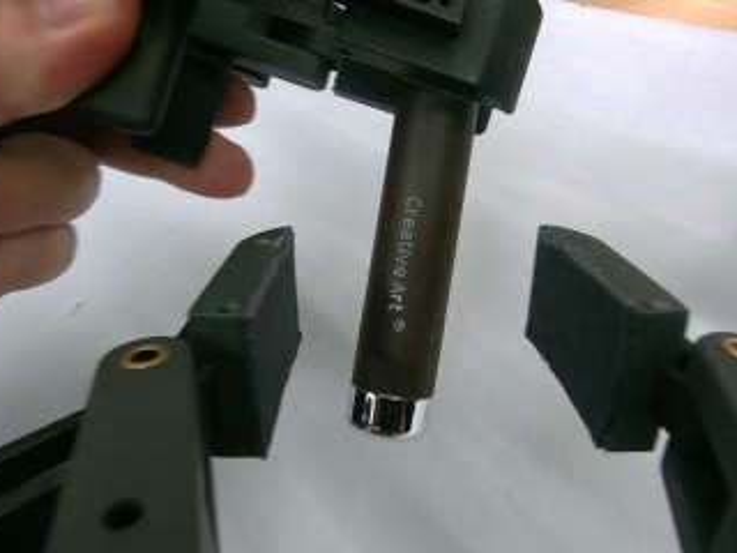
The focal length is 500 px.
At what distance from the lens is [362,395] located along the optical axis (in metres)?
0.108

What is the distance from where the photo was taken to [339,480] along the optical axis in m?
0.169

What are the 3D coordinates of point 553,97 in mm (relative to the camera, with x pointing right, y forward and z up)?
(105, 281, 101)

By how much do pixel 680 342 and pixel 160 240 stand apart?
0.250 m

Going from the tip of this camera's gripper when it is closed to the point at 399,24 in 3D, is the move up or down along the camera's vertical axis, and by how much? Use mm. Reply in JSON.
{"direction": "up", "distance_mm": 55}

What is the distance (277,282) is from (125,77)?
48 mm

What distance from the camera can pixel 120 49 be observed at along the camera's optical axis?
3.55 inches

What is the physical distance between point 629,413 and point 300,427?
130 mm

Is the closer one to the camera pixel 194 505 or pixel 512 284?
pixel 194 505

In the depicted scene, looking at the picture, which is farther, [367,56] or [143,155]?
[143,155]

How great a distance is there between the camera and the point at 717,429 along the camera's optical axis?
0.060m

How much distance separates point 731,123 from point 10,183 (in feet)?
0.959

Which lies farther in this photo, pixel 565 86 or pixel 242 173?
pixel 565 86

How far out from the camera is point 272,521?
0.540 feet

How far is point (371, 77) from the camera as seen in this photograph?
0.402ft

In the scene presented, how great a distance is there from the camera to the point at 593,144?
251mm

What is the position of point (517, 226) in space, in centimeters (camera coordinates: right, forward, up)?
(6.7, 22.5, 2.2)

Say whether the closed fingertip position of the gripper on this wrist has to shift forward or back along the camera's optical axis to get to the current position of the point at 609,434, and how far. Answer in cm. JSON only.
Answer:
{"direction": "back", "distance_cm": 3.2}

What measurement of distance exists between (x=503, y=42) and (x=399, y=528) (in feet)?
0.455

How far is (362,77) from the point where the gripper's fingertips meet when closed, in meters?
0.058

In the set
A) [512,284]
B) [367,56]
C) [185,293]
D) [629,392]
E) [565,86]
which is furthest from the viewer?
[565,86]

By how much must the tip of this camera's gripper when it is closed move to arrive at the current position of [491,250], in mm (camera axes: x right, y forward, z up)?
(43, 107, 18)

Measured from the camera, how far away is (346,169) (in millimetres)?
275

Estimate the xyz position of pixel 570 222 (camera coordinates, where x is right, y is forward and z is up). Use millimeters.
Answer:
(90, 221, 24)

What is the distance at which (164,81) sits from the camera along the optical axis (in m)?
0.096

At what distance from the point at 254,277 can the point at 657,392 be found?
0.067 metres

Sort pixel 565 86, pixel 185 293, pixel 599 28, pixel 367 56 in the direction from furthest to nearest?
pixel 599 28, pixel 565 86, pixel 185 293, pixel 367 56
